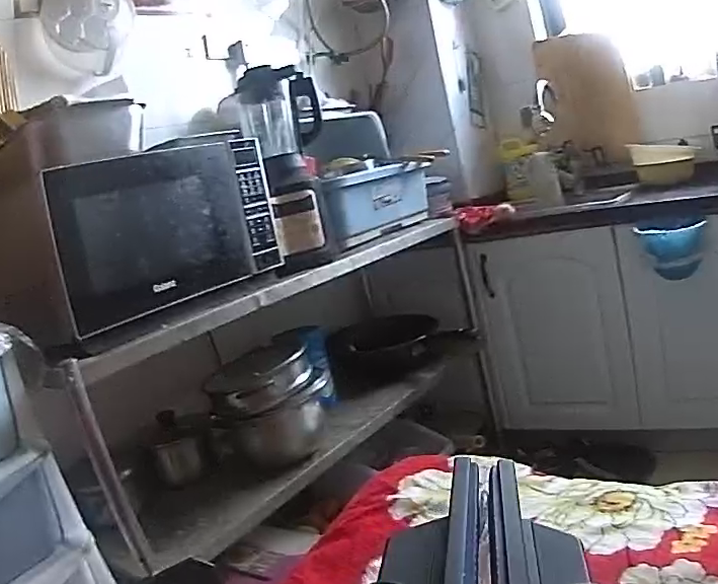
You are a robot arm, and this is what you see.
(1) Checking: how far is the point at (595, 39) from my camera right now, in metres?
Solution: The estimated depth of the point at (595, 39) from the camera is 1.91 m.
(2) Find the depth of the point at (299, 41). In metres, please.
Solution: The z-distance from the camera to the point at (299, 41) is 1.82 m.
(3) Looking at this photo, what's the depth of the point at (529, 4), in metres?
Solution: The image puts the point at (529, 4) at a depth of 2.00 m.
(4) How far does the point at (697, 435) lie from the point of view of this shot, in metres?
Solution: From the viewpoint of this photo, the point at (697, 435) is 1.50 m away.
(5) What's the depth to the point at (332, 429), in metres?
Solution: The point at (332, 429) lies at roughly 1.33 m from the camera.
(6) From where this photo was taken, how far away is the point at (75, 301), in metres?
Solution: In camera coordinates, the point at (75, 301) has a depth of 0.87 m.
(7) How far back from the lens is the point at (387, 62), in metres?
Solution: The point at (387, 62) sits 1.96 m from the camera.
